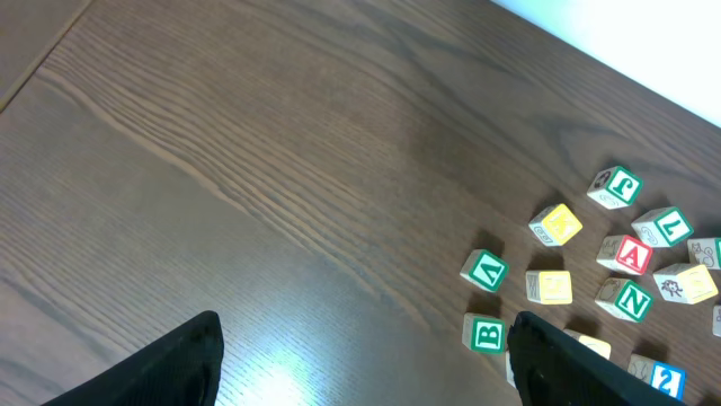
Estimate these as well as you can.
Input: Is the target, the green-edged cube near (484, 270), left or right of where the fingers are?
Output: right
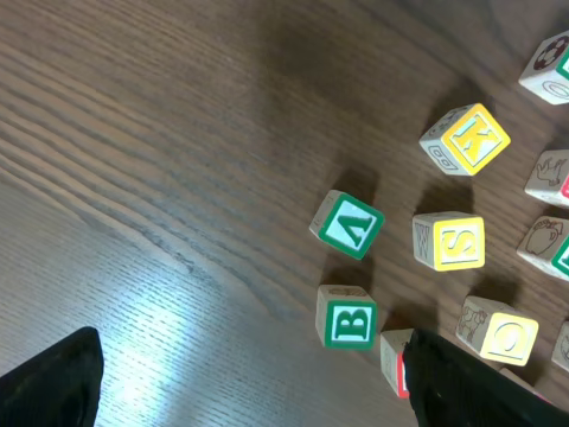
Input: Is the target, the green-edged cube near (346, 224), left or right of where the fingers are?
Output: right
